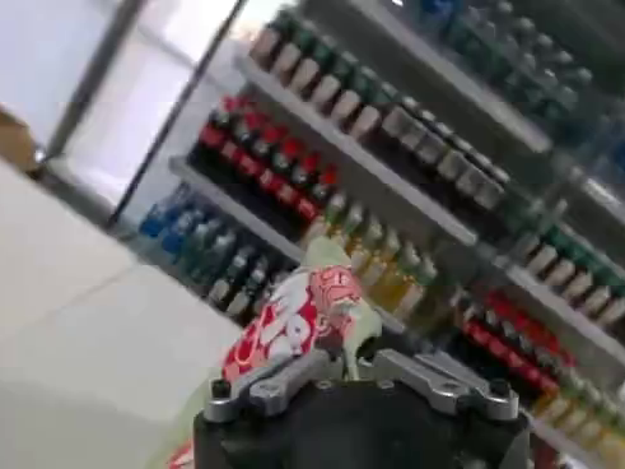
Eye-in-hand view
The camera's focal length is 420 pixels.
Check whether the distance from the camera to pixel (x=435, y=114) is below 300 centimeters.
yes
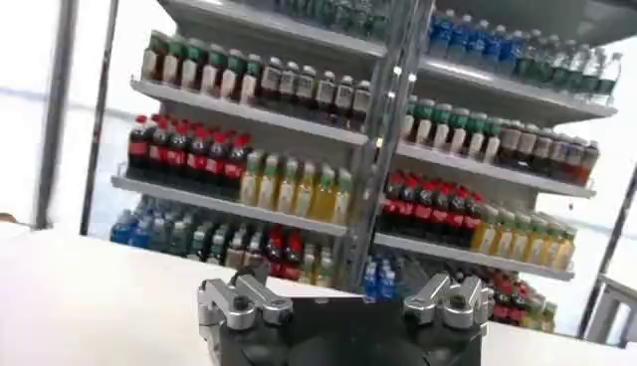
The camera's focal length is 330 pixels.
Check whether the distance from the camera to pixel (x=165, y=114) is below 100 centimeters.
no
